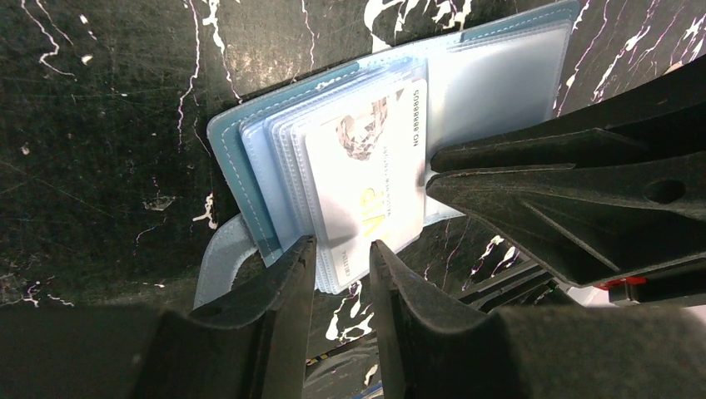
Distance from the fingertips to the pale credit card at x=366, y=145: 0.043 m.
